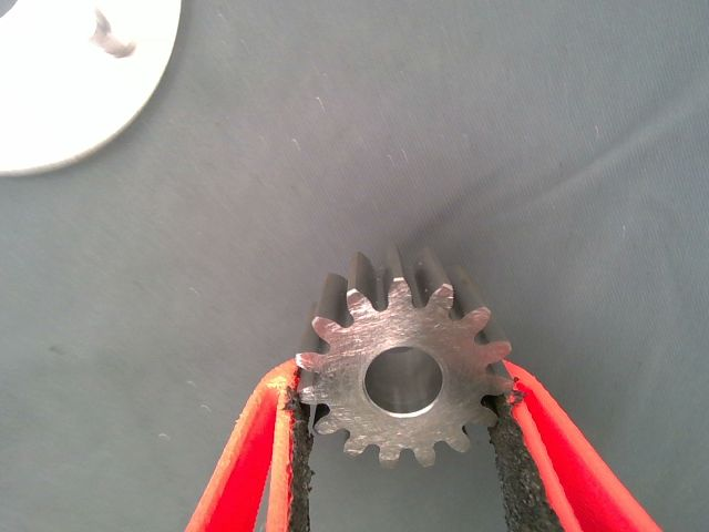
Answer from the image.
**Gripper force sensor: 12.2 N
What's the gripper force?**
12.2 N

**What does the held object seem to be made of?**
It seems to be made of bare, silvery metal.

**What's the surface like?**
A plain, smooth grey surface

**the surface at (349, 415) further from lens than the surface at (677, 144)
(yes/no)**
No

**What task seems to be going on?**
Gripping and moving a gear, perhaps for assembly

